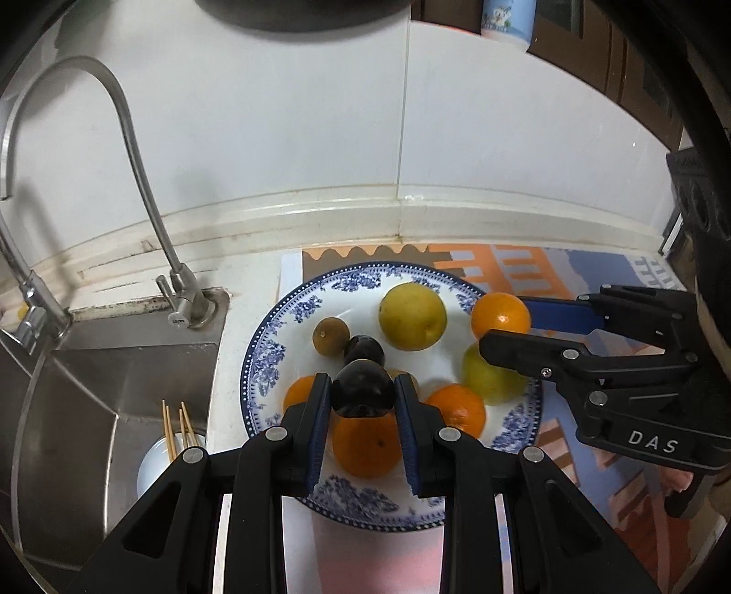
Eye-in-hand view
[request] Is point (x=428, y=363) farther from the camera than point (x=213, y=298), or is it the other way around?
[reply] Point (x=213, y=298).
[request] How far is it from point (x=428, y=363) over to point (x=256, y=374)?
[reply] 12 centimetres.
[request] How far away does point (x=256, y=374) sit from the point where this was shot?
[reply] 18 centimetres.
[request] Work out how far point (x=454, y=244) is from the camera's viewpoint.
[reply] 30 centimetres.
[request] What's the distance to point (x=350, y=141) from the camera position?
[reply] 24 centimetres.
